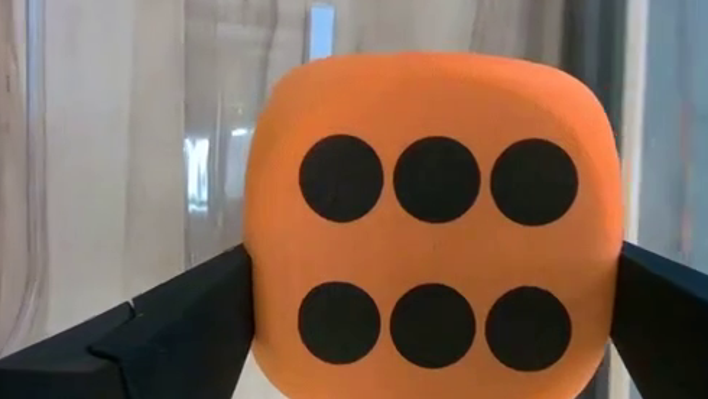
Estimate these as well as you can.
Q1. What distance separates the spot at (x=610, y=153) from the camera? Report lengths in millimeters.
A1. Somewhere near 87 millimeters.

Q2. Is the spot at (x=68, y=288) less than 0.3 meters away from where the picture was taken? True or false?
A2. True

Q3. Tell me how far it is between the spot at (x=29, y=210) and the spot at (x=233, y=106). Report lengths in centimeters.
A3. Roughly 9 centimeters in a straight line.

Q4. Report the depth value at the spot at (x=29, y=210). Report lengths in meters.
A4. I'd say 0.20 meters.

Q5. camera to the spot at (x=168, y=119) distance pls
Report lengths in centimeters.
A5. It's 20 centimeters away.

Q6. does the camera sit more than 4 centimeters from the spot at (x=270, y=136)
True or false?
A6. True

